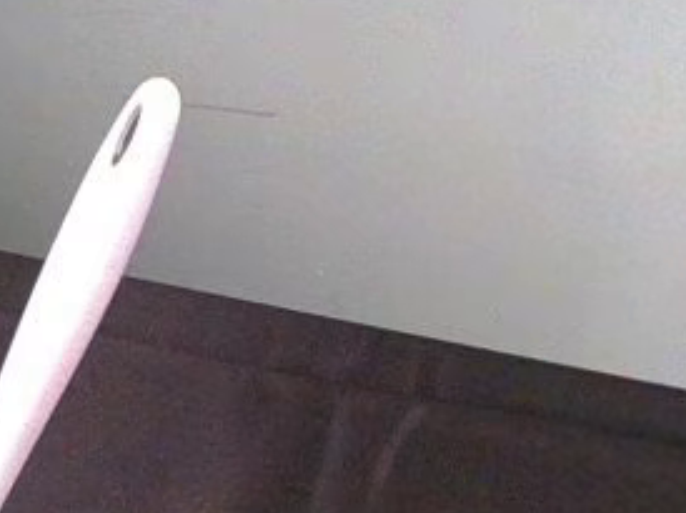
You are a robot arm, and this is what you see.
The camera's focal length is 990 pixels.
> Which of these is closer to the viewer: point (251,296) or point (204,471)? Tell me briefly.
Looks like point (204,471).
> Which of these is closer to the viewer: point (161,46) or point (376,466)? Tell me briefly.
Looks like point (376,466).
> Which of these is closer to the viewer: point (587,73) or point (143,136)? Tell me briefly.
Looks like point (143,136).
> Between point (251,296) and point (204,471), how far is it? Tell me briefly.
Somewhere around 47.4 cm.
> Give the depth of point (456,166) relative to the camera. Tell me briefly.
It's 70.7 cm away.
> Checking: how far is point (456,166) from point (376,466)? Tell me briefly.
39.2 cm
